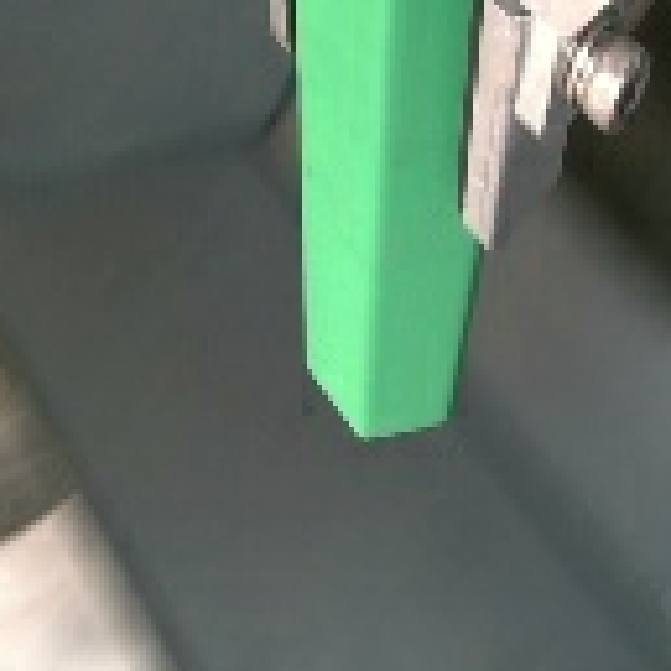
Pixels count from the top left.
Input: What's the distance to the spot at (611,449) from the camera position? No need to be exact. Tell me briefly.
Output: 459 millimeters from the camera.
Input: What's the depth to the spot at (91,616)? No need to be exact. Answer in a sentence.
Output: The depth is 480 millimeters.
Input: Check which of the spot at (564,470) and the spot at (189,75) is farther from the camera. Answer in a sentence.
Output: The spot at (189,75) is further.
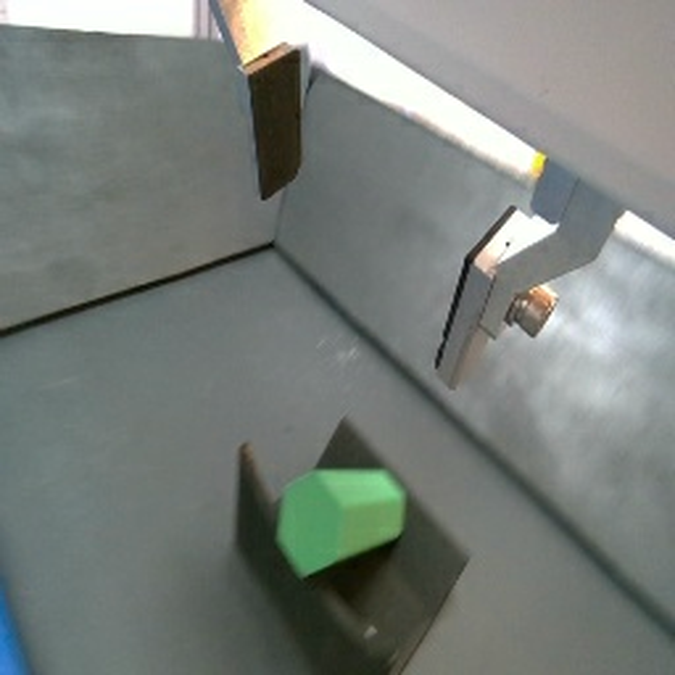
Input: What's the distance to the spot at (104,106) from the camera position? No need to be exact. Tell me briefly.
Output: 428 millimeters from the camera.
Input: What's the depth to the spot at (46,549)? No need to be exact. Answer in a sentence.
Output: The depth is 261 millimeters.
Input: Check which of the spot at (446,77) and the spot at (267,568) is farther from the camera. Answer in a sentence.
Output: The spot at (267,568) is further.
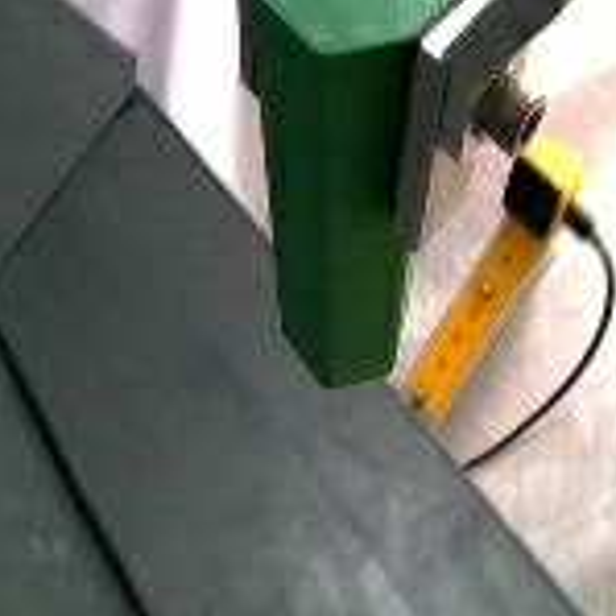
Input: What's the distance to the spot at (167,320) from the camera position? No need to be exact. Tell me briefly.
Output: 475 millimeters from the camera.
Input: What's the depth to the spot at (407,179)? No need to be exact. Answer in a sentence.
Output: The depth is 123 millimeters.
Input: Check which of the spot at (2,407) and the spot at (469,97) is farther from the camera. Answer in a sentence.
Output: The spot at (2,407) is further.
